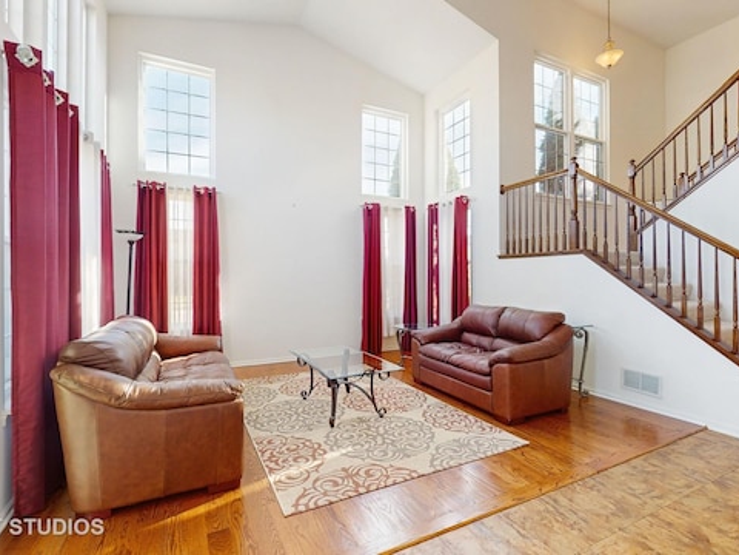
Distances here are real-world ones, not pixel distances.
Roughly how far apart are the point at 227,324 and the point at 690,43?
8.29 m

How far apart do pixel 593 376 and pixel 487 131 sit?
3.23 m

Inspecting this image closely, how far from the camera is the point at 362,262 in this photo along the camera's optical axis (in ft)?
18.9

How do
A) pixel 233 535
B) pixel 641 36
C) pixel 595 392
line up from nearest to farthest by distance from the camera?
pixel 233 535
pixel 595 392
pixel 641 36

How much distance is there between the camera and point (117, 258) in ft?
14.9

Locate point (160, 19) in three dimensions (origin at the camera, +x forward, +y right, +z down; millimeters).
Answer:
(4787, -2538, -3149)

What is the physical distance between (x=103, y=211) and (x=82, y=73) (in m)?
1.24

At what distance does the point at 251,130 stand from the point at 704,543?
5.59m

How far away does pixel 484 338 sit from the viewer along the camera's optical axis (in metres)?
4.18

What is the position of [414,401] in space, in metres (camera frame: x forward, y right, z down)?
(3.67, 0.44, 1.18)

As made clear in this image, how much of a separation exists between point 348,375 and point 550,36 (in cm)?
533

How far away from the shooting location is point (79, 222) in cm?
258

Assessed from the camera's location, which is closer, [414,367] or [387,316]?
[414,367]

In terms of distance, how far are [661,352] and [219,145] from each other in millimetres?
5319

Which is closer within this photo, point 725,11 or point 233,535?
point 233,535

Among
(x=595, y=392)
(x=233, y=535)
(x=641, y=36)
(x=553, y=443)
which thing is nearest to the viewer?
(x=233, y=535)

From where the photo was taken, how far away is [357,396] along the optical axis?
383 centimetres

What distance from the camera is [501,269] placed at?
4.92 meters

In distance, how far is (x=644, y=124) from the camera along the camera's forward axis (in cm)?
617

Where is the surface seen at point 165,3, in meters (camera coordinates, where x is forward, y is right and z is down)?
(4.53, -2.35, -3.16)

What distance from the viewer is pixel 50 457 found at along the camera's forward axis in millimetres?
2173

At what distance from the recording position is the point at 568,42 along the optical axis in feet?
17.8

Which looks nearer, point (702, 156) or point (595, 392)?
point (595, 392)
